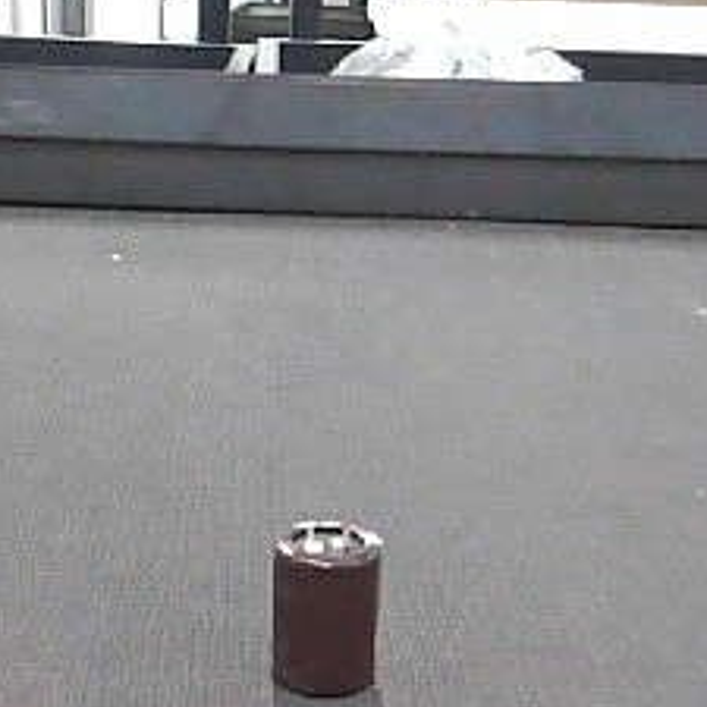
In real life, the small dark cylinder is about five centimetres long.
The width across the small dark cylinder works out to three centimetres.
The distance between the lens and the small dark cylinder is forty-two centimetres.
